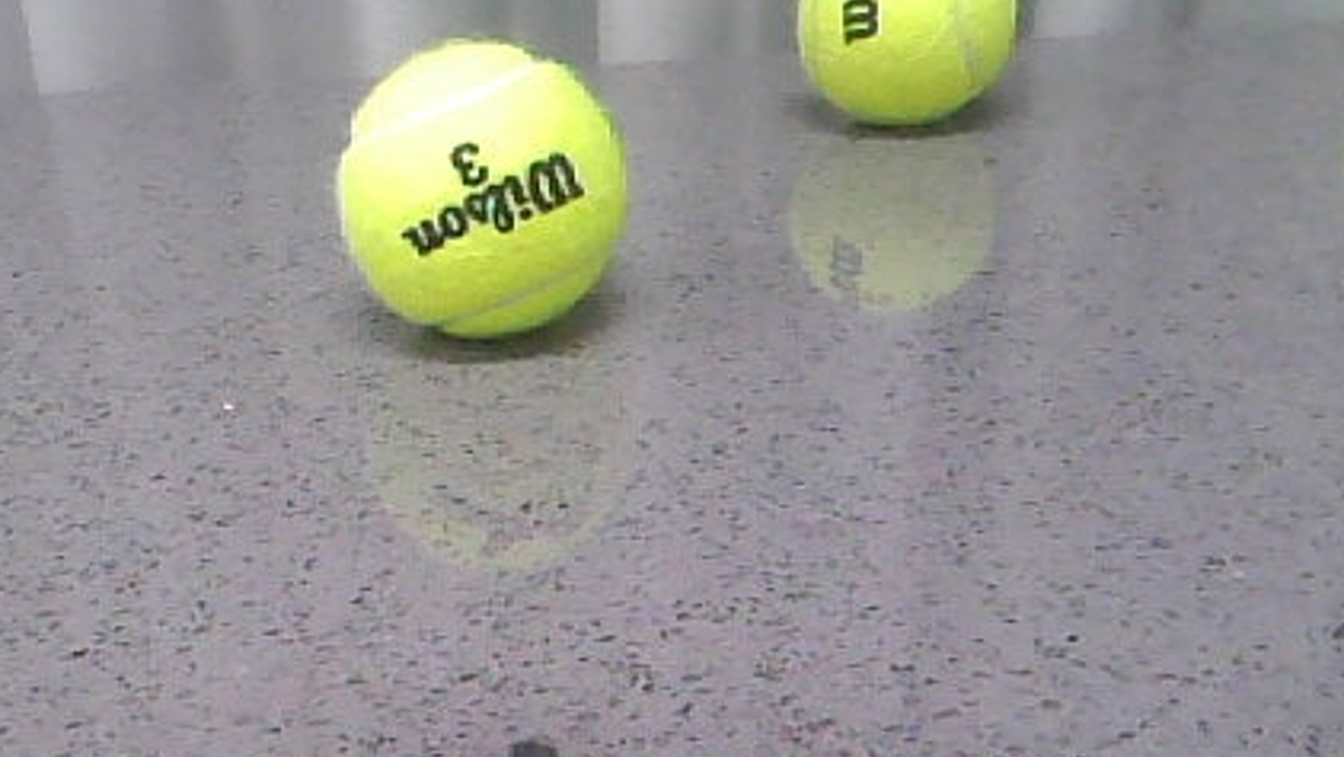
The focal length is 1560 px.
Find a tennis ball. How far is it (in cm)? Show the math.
Location: (480, 183)
Endpoints: (482, 43), (482, 336)
Apparent size = 336 - 43 = 293 px
True size ~ 6.6 cm
Distance = focal length * true size / apparent size = 1560 * 6.6 / 293 = 35.1 cm
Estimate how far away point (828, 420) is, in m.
0.328
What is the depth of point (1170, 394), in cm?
32.8
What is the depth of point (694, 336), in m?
0.372
